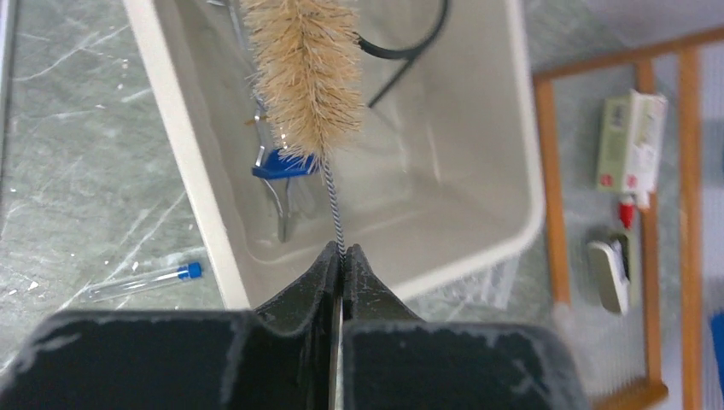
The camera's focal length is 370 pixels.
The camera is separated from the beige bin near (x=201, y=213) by 0.175 m.
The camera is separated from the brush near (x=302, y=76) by 0.107 m.
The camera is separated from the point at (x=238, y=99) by 0.301 m.
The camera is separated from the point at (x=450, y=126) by 0.304 m.
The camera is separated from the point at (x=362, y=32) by 0.337 m.
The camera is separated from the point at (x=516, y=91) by 0.237 m.
